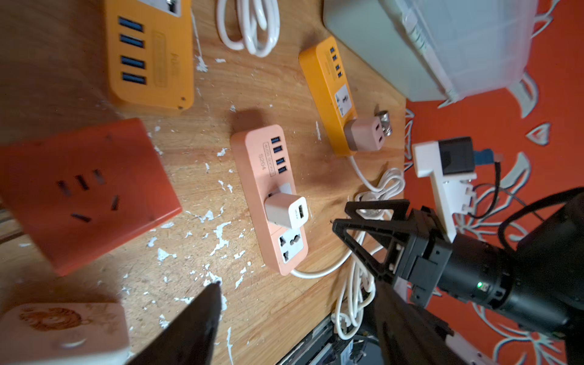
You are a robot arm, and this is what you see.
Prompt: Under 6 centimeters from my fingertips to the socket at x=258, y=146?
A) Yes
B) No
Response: B

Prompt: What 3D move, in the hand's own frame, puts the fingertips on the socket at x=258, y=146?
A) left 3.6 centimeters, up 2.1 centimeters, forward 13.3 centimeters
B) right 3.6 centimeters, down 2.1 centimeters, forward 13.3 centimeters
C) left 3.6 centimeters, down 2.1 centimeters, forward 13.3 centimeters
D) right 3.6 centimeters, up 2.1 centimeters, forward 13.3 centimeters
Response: A

